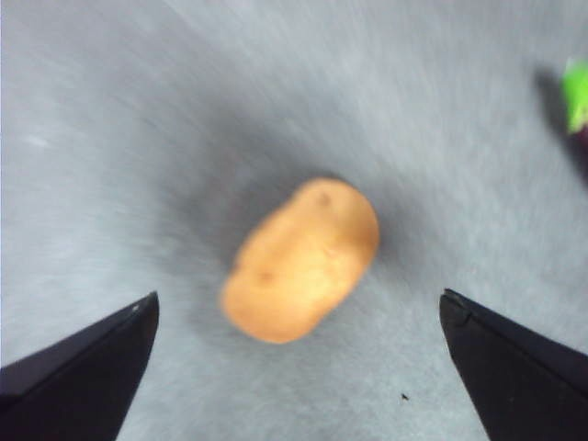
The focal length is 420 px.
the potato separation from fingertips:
7.5 centimeters
